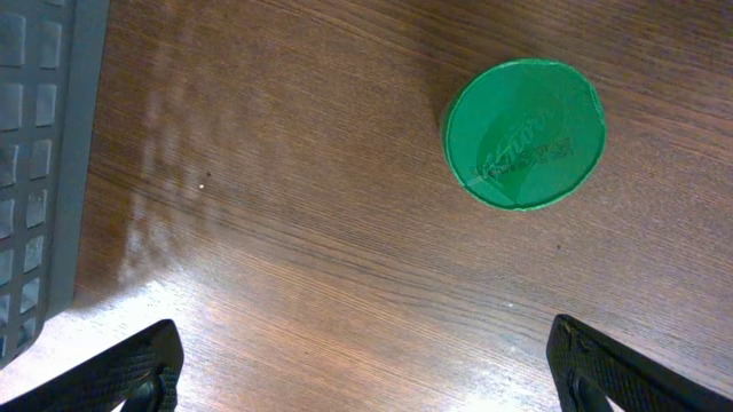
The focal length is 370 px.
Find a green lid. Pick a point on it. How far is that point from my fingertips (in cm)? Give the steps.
Where the fingertips would meet: pixel (363, 338), depth ~ 9.5 cm
Green lid: pixel (526, 135), depth ~ 15.8 cm
Ahead = object depth - fingertip depth = 15.8 - 9.5 = 6.3 cm
Right of the fingertips ~ 6.9 cm
Down from the fingertips ~ -6.4 cm
Distance = sqrt(ahead**2 + right**2 + down**2) = sqrt(6.3**2 + 6.9**2 + (-6.4)**2) = 11.3 cm
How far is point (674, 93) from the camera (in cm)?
21.7
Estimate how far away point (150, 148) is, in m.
0.28
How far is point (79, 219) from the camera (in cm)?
30.6
